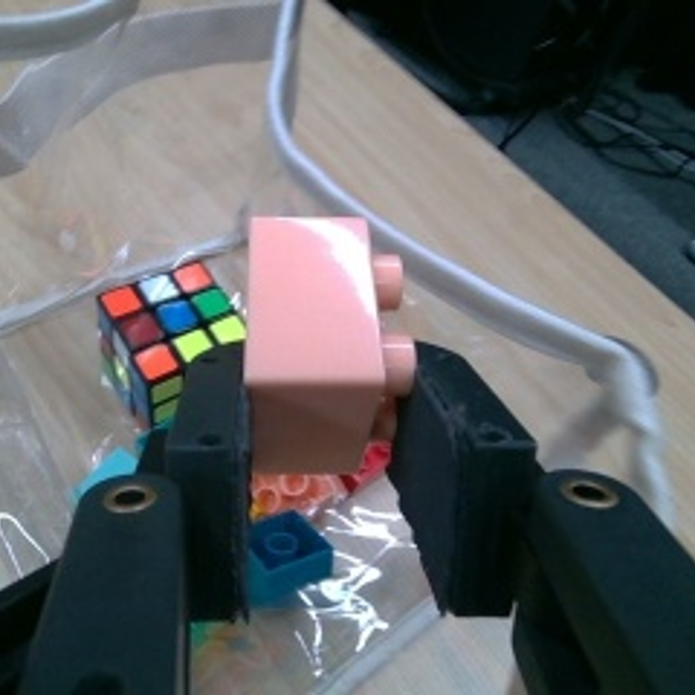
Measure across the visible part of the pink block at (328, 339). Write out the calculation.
True span ≈ 4.0 cm
Endpoints: (328, 218), (328, 473)
Apparent span = 473 - 218 = 255 px
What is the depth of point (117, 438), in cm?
31.5
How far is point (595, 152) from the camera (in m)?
1.705
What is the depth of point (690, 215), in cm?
160.2
